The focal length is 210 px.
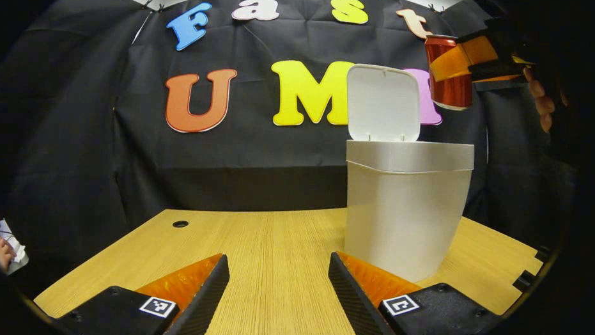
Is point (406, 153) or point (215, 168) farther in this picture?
point (215, 168)

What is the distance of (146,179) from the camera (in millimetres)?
634

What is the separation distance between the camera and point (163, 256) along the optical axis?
0.34 metres

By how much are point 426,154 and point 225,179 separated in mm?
606

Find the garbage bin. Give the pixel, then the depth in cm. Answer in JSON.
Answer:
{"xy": [408, 208], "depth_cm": 23.4}

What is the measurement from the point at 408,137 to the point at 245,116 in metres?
0.52

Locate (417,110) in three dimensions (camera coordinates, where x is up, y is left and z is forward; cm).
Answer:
(14.6, -27.1, 38.5)

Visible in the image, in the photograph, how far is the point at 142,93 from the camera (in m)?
0.59

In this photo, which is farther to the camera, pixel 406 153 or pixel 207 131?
pixel 207 131

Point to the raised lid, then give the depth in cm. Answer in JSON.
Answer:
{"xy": [384, 102], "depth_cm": 38.2}

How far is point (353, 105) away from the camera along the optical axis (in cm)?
38.2

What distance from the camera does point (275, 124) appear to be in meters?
0.68

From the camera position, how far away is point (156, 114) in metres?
0.62

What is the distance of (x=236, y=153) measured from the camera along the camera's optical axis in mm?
667

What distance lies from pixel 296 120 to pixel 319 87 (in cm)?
16.7

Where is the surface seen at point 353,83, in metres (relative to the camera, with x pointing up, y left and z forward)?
(0.193, -0.116, 0.373)

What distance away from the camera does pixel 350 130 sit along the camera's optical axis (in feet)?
1.28

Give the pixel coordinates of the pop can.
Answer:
(452, 94)

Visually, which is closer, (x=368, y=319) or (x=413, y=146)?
(x=368, y=319)

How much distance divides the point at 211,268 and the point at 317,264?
1.016ft
